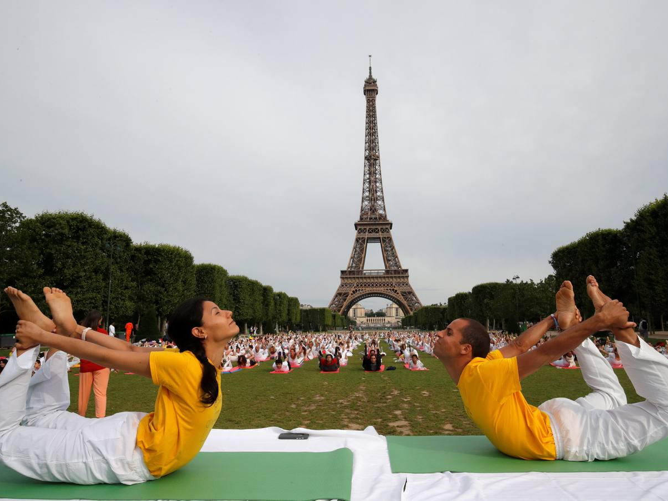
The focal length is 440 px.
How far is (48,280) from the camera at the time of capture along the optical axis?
2400 centimetres

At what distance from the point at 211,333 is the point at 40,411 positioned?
1309 mm

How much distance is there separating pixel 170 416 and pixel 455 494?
176 cm

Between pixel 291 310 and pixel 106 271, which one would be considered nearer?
pixel 106 271

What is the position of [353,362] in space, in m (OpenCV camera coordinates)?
(0.81, 4.71, 18.32)

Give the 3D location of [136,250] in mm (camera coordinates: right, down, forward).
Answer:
(-13820, 36, 30780)

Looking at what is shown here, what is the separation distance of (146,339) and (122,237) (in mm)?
6795

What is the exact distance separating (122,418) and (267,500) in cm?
103

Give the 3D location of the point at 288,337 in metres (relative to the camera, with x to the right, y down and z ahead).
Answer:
(-3.13, 6.03, 30.22)

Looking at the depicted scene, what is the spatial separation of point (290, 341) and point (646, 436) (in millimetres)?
21630

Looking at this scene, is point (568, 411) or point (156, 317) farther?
point (156, 317)

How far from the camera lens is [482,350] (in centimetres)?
303

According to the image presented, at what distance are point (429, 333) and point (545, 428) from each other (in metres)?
33.5

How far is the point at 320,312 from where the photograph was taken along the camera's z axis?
79087 millimetres

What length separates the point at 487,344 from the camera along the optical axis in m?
3.04

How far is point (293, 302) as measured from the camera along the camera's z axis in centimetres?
6707

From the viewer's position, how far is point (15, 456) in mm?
2593

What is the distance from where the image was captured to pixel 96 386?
5.80 metres

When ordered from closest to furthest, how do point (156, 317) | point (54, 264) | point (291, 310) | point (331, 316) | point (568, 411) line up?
point (568, 411), point (54, 264), point (156, 317), point (291, 310), point (331, 316)

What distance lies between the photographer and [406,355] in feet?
50.3

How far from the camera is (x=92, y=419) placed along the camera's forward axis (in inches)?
112

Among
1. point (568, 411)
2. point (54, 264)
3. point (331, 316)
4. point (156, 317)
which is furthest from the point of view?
point (331, 316)
